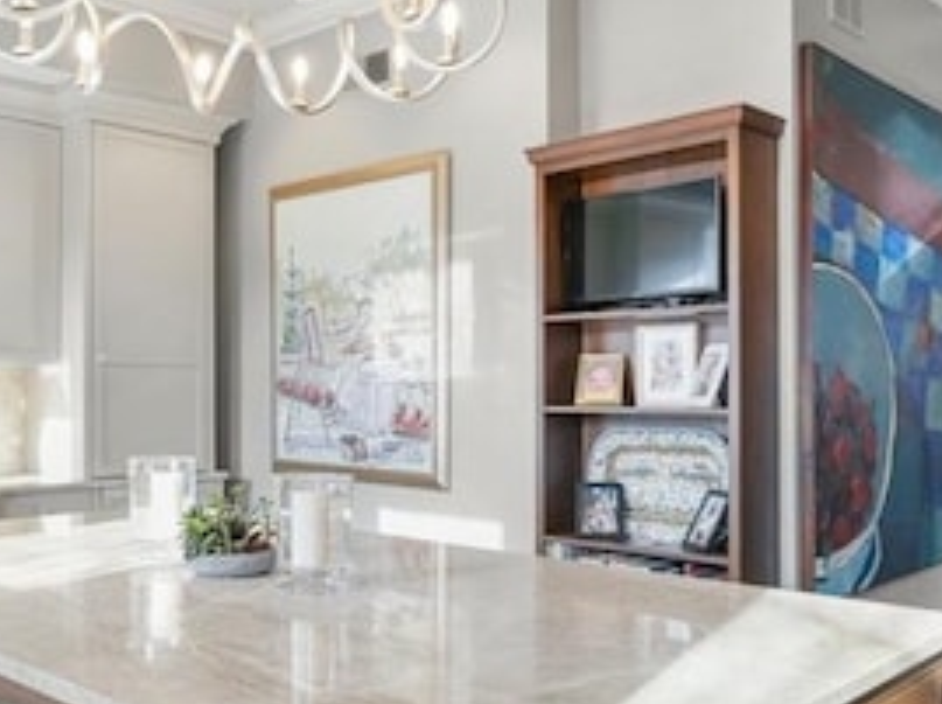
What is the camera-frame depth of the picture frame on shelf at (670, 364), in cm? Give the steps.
Edge pixels: (667, 322), (667, 407)
Physical size parallel to the image plane ≈ 29.3 cm
Size in the image = 407 − 322 = 85 px
Focal length ≈ 1070 px
Depth = focal length × physical size ÷ size in the image = 1070 × 29.3 ÷ 85 = 368.8 cm
